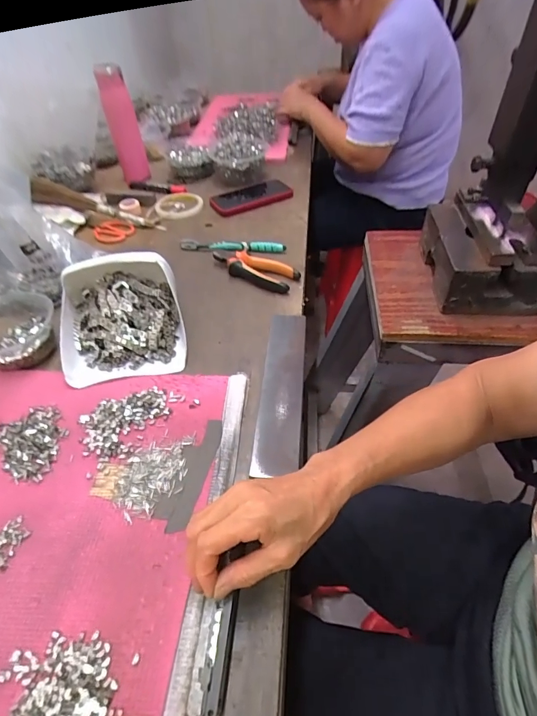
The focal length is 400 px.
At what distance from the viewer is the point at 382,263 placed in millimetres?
725

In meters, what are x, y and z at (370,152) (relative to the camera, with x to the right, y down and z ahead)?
(0.261, -0.529, 1.025)

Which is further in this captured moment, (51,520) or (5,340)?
(5,340)

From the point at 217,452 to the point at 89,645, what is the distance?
185 millimetres

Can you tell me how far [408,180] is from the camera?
1095 mm

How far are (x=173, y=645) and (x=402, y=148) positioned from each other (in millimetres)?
1130

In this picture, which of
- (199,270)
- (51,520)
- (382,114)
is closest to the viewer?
(51,520)

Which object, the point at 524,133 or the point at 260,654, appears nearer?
the point at 260,654

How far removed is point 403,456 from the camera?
0.36m

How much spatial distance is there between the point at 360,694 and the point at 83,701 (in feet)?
0.97

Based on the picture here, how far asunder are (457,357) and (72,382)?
547mm

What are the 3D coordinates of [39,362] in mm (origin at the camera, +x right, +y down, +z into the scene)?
(-300, 6, 526)

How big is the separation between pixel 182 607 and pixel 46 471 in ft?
0.65

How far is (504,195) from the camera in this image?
0.56 m

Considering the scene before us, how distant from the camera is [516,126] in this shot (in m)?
0.50

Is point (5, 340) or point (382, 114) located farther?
point (382, 114)

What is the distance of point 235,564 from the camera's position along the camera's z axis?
0.30 metres

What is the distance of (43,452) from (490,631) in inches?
19.11

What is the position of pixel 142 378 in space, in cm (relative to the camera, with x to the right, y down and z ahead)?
(-15.6, 2.5, 49.4)

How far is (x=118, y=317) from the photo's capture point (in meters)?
0.51

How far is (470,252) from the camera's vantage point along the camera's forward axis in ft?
2.00

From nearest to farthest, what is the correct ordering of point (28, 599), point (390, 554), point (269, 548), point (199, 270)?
point (269, 548), point (28, 599), point (390, 554), point (199, 270)

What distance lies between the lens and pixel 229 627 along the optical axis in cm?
29.9
